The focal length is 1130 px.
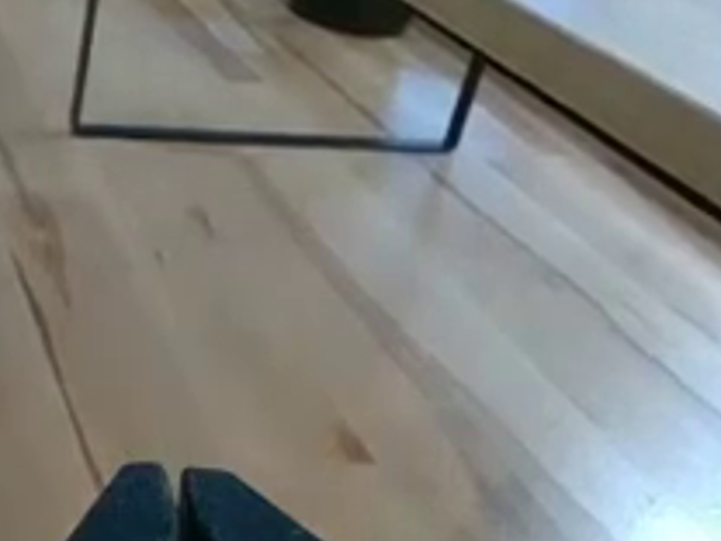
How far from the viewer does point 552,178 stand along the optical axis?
598 millimetres

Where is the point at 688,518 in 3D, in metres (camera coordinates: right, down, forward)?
(0.093, 0.073, 0.359)

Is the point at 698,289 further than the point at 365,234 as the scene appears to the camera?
Yes

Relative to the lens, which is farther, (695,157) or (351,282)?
(351,282)

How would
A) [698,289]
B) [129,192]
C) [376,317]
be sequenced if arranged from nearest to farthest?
[376,317]
[129,192]
[698,289]

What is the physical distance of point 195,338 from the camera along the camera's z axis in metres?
0.372

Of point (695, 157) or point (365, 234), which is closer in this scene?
point (695, 157)

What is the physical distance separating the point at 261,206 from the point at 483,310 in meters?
0.102

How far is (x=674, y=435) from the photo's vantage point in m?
0.401

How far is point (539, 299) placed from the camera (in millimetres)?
468

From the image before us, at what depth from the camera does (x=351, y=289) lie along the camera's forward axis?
0.433 m

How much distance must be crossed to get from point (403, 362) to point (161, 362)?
0.284ft

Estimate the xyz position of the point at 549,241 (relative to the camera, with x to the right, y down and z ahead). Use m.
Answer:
(0.078, -0.012, 0.526)

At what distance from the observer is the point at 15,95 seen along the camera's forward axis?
1.724 feet

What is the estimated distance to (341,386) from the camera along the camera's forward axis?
37.0cm

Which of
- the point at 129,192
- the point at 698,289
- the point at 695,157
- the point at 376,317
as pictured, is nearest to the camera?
the point at 695,157

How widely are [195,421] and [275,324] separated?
2.83 inches

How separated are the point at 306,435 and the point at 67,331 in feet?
0.275

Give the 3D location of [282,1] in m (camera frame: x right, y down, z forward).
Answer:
(-0.056, -0.182, 0.788)

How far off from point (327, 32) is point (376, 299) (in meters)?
0.349

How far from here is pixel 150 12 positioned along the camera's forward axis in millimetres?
694

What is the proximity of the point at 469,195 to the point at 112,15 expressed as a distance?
257 millimetres

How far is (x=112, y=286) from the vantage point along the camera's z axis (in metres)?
0.388
